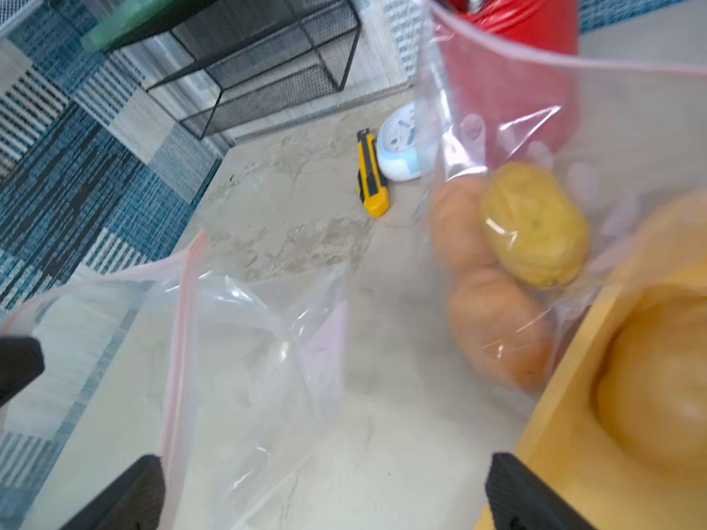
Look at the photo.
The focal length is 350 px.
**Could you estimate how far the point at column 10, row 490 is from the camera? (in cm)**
48.4 centimetres

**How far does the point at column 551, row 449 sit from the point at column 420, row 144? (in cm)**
30.5 centimetres

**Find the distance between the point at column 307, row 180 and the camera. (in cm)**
55.1 centimetres

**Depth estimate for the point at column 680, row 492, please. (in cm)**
20.6 centimetres

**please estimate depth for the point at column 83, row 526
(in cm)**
6.4 centimetres

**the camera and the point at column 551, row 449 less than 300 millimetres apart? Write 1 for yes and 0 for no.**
1

